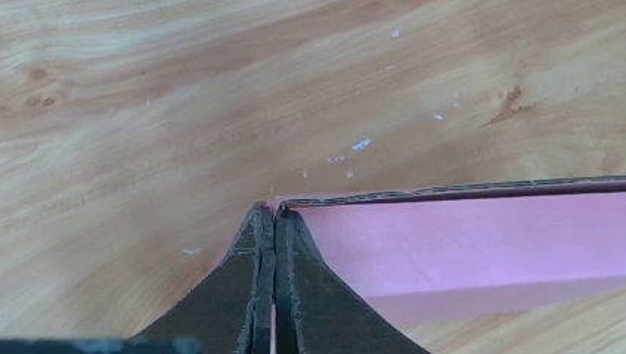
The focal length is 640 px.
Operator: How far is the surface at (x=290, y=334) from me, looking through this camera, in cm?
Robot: 8.1 centimetres
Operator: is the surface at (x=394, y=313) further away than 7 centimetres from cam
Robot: Yep
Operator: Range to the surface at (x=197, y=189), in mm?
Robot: 233 millimetres
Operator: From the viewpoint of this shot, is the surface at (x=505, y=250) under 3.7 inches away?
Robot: Nope
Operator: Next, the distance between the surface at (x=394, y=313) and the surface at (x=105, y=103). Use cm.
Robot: 13.0 centimetres
